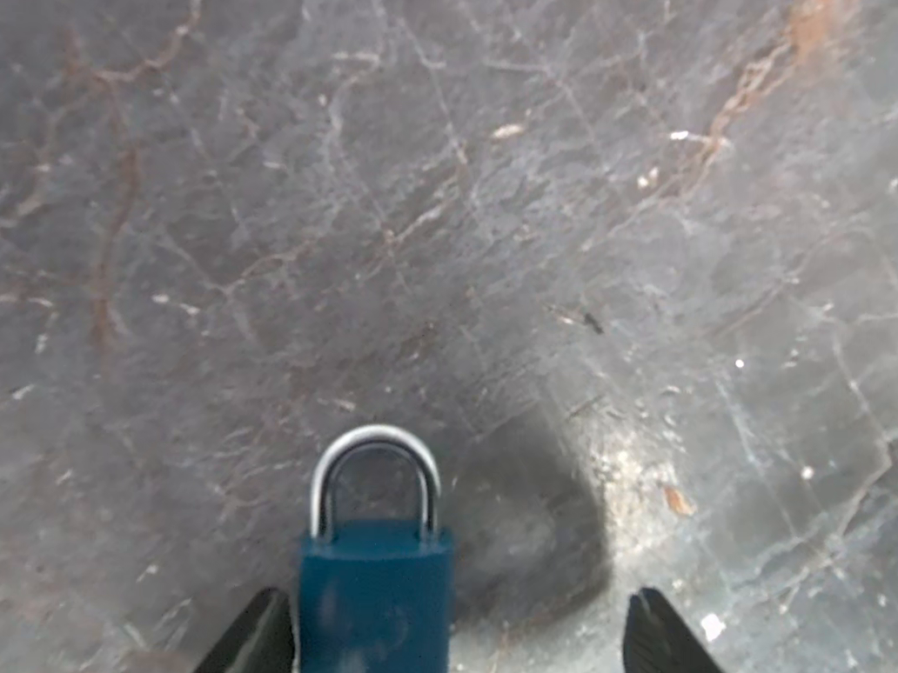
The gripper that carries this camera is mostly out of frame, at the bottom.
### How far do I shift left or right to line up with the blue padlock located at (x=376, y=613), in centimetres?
Left 1.1 cm.

